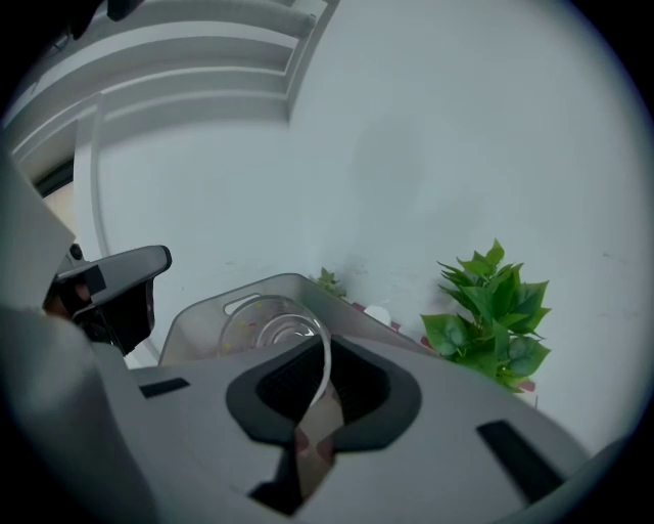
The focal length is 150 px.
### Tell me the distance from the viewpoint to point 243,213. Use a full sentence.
Measured from the camera, point 243,213 is 60.2 centimetres away.

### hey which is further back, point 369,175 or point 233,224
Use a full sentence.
Measured from the camera, the farther of point 369,175 and point 233,224 is point 233,224.

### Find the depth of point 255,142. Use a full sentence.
From where the picture was taken, point 255,142 is about 55.4 centimetres away.

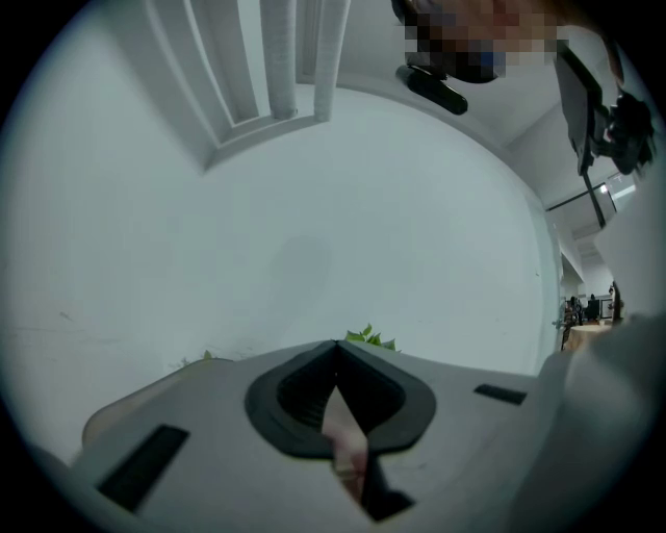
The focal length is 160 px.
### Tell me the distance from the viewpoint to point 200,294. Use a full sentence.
Measured from the camera, point 200,294 is 45.3 centimetres away.

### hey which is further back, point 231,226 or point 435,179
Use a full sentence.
Measured from the camera, the farther of point 231,226 and point 435,179 is point 435,179.

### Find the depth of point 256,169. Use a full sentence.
From where the picture was taken, point 256,169 is about 55.3 centimetres away.

